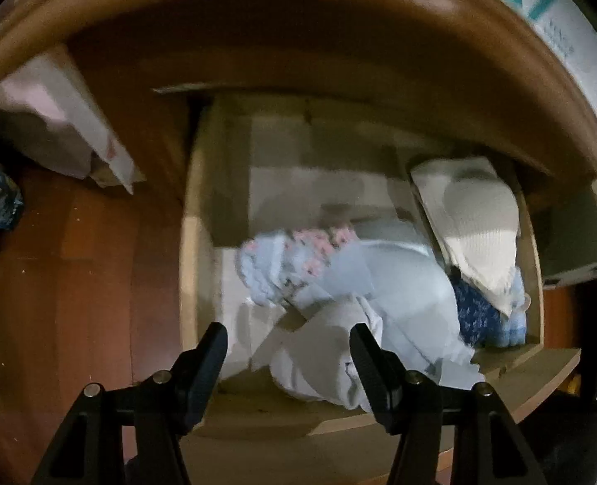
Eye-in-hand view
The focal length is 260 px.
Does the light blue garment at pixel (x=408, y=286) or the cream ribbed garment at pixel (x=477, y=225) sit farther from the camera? The cream ribbed garment
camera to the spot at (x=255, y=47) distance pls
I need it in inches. 3.1 inches
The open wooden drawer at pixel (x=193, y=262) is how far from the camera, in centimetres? 14.3 centimetres
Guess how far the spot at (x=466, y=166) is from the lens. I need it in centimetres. 23.0 centimetres
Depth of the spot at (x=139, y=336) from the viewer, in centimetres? 40.4 centimetres
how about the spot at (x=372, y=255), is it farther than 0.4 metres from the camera Nope
